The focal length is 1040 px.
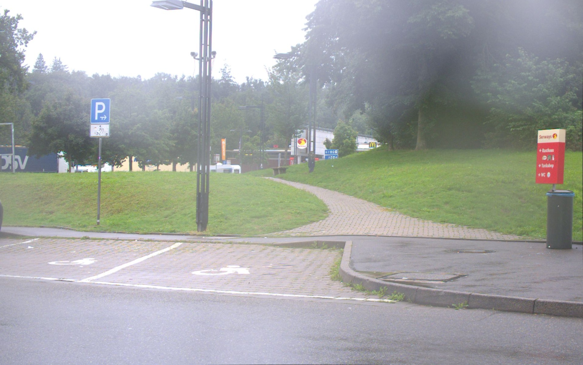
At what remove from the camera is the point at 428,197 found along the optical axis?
28.5 metres

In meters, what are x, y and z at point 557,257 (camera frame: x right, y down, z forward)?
(4.16, 1.21, 16.13)

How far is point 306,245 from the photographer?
1937 cm

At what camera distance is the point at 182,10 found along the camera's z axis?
22119 mm

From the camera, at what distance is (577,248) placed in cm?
1724

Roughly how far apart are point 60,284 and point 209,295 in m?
2.47

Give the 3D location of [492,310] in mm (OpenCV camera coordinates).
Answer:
(2152, 1382, 11025)

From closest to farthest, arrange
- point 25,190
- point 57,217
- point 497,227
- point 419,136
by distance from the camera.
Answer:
point 497,227
point 57,217
point 25,190
point 419,136

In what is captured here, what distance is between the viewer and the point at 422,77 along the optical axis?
1897 inches

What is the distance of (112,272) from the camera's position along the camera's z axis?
16.0 metres

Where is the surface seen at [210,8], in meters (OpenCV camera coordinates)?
(-1.76, -3.75, 23.03)

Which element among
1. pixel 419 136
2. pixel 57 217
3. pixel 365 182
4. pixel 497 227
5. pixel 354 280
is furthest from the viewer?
pixel 419 136

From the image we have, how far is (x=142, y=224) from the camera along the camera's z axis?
25280 millimetres

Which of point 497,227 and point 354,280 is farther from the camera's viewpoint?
point 497,227

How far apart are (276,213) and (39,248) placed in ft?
21.6

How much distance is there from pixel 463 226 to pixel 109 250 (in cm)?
754

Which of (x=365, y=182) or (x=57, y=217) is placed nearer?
(x=57, y=217)

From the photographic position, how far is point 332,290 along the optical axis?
1325cm

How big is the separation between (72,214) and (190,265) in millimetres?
12678

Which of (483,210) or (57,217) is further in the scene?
(57,217)

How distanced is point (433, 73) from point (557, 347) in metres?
38.1

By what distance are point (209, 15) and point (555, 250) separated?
390 inches

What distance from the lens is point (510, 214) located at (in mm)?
26498
